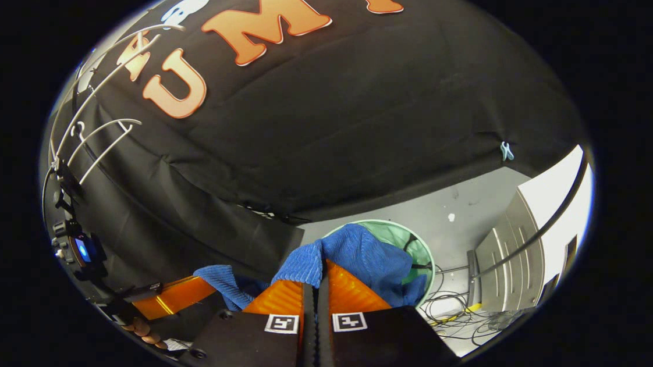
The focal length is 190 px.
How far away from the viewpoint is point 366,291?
3.78 inches

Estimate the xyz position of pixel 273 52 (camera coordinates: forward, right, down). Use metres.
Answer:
(0.459, -0.165, -0.503)

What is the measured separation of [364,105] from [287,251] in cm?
111.3

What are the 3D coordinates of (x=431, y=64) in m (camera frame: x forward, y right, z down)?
(0.476, 0.414, -0.509)

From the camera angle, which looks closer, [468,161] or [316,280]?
[316,280]

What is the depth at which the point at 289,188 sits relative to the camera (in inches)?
38.27

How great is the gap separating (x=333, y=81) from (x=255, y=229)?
1.080 m

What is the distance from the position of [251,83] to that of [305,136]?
13.00 inches

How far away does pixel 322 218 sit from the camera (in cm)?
121.5

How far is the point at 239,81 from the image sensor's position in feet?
1.706

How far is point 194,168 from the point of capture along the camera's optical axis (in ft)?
2.490

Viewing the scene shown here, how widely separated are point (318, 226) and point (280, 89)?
40.04 inches

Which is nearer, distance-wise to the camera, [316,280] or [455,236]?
[316,280]

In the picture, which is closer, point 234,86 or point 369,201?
point 234,86

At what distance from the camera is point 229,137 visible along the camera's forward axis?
700 millimetres

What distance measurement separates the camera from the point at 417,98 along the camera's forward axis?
1.951 feet

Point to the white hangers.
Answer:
(102,126)

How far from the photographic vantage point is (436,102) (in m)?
0.595
